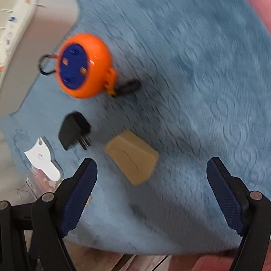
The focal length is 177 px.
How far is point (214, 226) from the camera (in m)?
0.179
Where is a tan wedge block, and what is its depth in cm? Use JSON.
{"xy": [133, 160], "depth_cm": 18.5}
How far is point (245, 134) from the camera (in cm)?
14.3
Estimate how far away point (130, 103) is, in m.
0.181
